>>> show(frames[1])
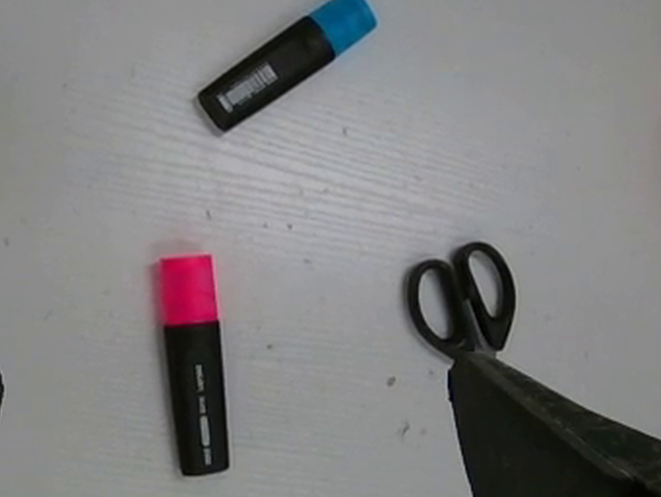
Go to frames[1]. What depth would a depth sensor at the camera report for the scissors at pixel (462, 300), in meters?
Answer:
Somewhere near 0.421 metres.
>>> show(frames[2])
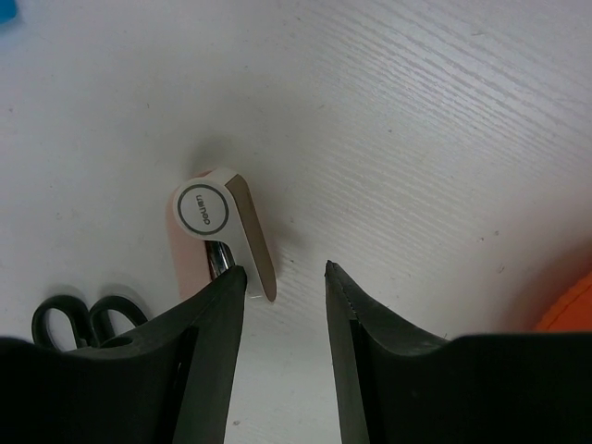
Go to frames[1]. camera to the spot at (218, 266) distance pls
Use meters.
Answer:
Depth: 0.376 metres.
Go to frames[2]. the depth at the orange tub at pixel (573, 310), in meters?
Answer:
The depth is 0.148 metres.
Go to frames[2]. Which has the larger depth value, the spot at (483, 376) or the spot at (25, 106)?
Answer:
That would be the spot at (25, 106).
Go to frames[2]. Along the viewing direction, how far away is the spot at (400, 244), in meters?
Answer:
Estimated at 0.172 metres.
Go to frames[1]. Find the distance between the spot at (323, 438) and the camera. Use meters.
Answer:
Looks like 0.387 metres.
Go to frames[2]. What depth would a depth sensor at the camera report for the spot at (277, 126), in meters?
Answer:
0.158 metres, roughly.
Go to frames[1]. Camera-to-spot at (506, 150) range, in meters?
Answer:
Approximately 0.452 metres.
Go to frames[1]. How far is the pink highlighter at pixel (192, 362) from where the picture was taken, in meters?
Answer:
The camera is 0.350 metres from the pink highlighter at pixel (192, 362).
